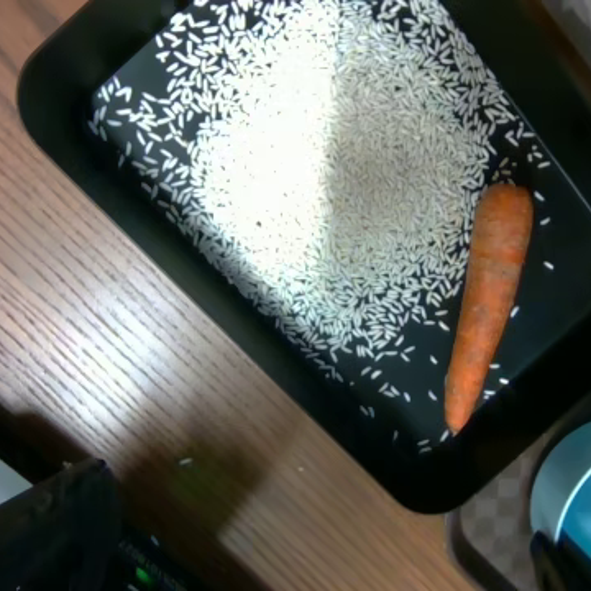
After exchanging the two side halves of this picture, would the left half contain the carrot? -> yes
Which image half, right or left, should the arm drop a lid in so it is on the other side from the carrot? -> left
